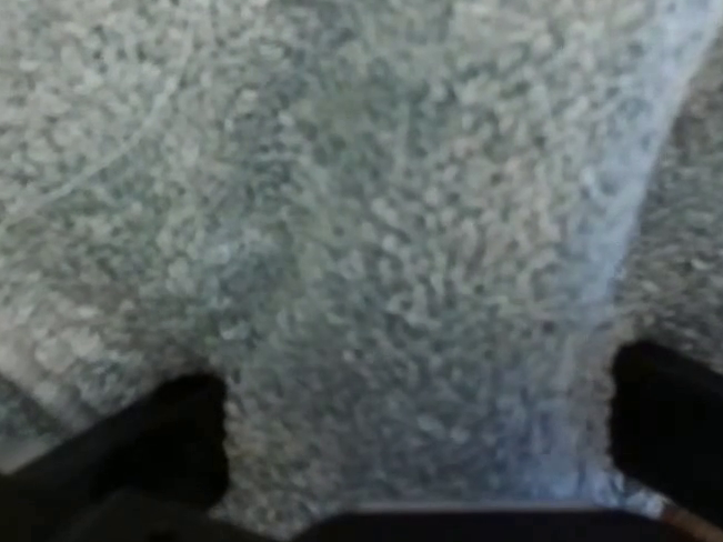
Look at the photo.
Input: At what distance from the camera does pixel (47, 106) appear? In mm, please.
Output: about 113 mm
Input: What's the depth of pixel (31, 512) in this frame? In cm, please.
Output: about 9 cm
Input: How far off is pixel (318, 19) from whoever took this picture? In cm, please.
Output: about 12 cm
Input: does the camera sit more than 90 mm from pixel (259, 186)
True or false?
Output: true
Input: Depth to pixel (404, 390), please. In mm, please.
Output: about 132 mm
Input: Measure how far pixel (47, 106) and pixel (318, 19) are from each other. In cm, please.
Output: about 4 cm
